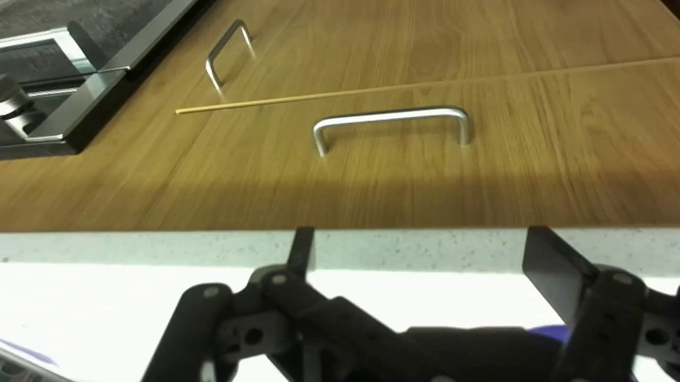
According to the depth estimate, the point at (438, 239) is 20.4 cm from the camera.
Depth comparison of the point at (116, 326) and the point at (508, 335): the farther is the point at (116, 326).
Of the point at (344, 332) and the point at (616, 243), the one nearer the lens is the point at (344, 332).
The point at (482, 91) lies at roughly 31.1 cm from the camera.
